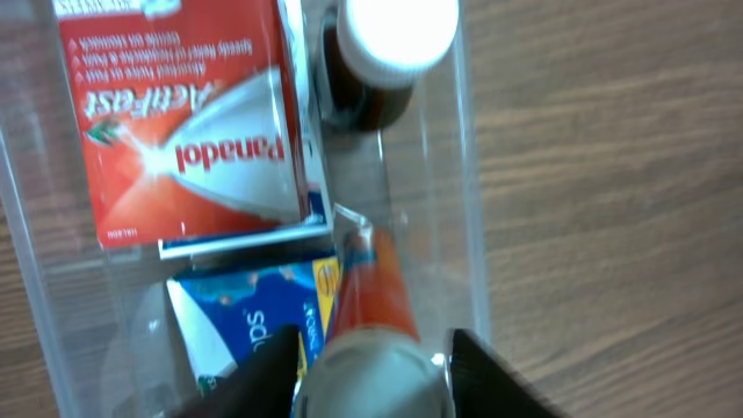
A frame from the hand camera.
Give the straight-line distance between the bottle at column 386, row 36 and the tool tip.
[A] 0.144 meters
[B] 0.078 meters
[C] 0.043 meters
B
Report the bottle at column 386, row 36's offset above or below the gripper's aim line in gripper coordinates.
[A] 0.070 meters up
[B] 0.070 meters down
A
